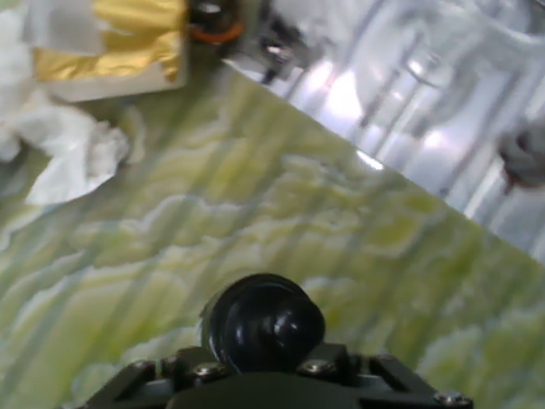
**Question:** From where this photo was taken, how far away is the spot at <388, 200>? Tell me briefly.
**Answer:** The spot at <388, 200> has a depth from the camera of 42.3 centimeters.

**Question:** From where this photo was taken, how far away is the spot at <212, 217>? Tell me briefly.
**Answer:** The spot at <212, 217> has a depth from the camera of 41.3 centimeters.

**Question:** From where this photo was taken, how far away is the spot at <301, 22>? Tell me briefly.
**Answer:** The spot at <301, 22> has a depth from the camera of 38.8 centimeters.

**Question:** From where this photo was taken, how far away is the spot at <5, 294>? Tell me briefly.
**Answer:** The spot at <5, 294> has a depth from the camera of 40.2 centimeters.

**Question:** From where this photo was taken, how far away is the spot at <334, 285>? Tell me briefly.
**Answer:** The spot at <334, 285> has a depth from the camera of 41.9 centimeters.

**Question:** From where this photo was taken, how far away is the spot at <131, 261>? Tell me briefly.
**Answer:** The spot at <131, 261> has a depth from the camera of 40.9 centimeters.

